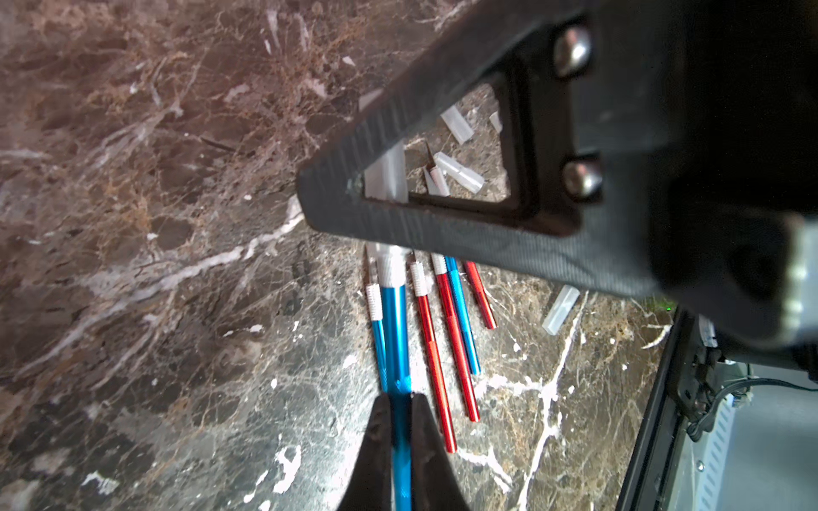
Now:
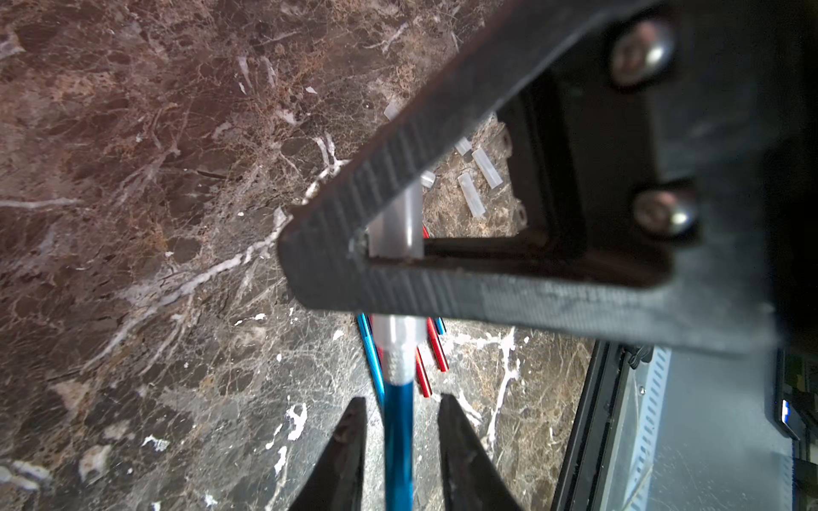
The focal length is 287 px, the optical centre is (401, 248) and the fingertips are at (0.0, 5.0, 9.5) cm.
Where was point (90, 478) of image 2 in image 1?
out of view
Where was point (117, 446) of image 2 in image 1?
[49, 483]
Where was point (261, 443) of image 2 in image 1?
[238, 494]
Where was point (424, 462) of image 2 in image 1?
out of view
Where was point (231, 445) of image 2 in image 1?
[200, 494]
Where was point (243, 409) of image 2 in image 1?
[220, 447]
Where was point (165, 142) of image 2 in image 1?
[166, 97]
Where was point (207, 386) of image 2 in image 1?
[178, 412]
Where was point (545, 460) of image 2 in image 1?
out of view
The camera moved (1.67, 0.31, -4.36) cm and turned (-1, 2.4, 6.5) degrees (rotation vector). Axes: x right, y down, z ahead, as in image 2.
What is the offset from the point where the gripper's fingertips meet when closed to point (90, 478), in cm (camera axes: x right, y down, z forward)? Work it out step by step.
Match in image 1: out of view, so can't triangulate
Depth ~ 15.1 cm
Right of the camera ~ -16.4 cm
Down from the camera ~ 11.4 cm
From the fingertips = (right, down, depth) - fingertips = (-16.4, 11.4, 15.1) - (0.0, 5.0, 9.5) = (-16.4, 6.4, 5.6) cm
Would the fingertips close on that exact spot? no
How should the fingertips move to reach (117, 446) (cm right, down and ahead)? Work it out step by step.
Match in image 1: (49, 483)
Lens distortion: small
Without the rotation = (49, 483) rotated by (1, -2.4, -6.5) degrees = (54, 527)
Shift in y = 527 - 446 = 81 px
Pixels from centre = 527 - 248 = 279 px
Depth = (focal length * move down - pixels from centre * move ahead) / shift = (287 * 0.31 - 279 * (-4.36)) / 81 = (88.97 - (-1216.44)) / 81 = 1305.41 / 81 = 16.1 cm
Right of the camera ~ -16.0 cm
Down from the camera ~ 10.5 cm
From the fingertips = (right, down, depth) - fingertips = (-16.0, 10.5, 16.1) - (0.0, 5.0, 9.5) = (-16.0, 5.5, 6.6) cm
Would the fingertips close on that exact spot? no
